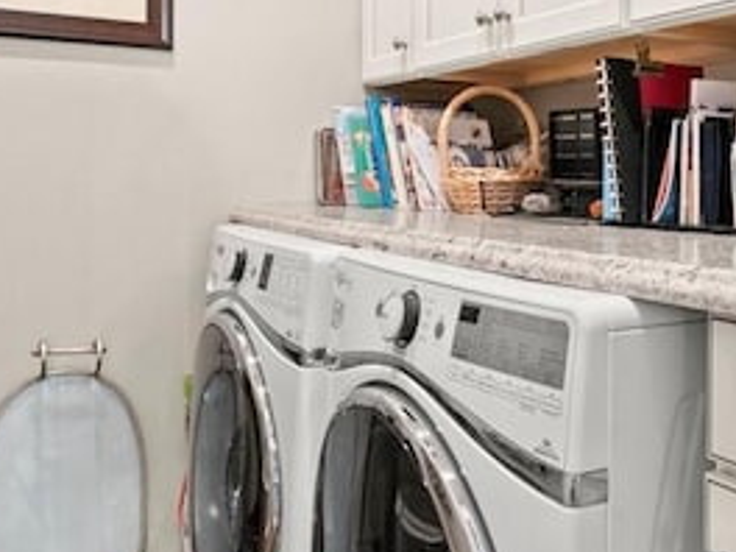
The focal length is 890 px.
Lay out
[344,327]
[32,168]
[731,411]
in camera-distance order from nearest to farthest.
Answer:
[731,411], [344,327], [32,168]

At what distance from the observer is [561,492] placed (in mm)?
869

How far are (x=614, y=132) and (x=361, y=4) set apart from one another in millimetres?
1157

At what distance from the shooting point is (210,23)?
7.74 ft

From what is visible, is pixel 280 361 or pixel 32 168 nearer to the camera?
pixel 280 361

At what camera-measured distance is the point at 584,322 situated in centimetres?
87

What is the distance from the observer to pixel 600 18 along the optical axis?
1.55 meters

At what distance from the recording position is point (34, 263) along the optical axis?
2263 millimetres

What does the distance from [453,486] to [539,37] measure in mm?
1028

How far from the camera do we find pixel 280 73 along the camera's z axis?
2445 mm

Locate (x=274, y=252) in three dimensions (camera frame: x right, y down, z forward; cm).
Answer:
(-15, -5, 164)

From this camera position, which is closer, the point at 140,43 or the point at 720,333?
the point at 720,333

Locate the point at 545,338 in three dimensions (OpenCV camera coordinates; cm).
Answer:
(19, 6, 92)

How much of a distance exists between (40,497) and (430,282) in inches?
57.9

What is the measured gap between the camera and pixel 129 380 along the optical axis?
7.79 ft

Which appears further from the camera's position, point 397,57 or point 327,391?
point 397,57

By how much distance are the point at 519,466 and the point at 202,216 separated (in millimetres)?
1619

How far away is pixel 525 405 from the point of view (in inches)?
36.4

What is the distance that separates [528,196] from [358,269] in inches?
28.9

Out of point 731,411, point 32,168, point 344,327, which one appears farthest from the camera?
point 32,168

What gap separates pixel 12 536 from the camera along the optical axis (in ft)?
7.41

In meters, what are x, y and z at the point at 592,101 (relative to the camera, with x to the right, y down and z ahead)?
(0.56, -0.43, 2.12)

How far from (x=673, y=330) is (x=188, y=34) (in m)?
1.76
